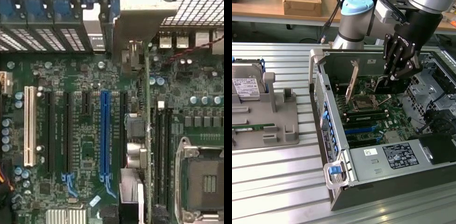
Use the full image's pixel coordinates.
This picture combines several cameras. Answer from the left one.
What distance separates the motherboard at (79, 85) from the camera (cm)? About 33.9 cm.
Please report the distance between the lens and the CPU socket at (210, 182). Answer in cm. Looks like 33.2 cm.
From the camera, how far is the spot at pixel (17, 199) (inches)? Roughly 13.2 in.
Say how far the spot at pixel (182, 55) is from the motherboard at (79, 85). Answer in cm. ~11.4 cm
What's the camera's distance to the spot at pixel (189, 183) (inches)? Somewhere near 13.1 in.
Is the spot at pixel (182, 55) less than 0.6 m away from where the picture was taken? yes
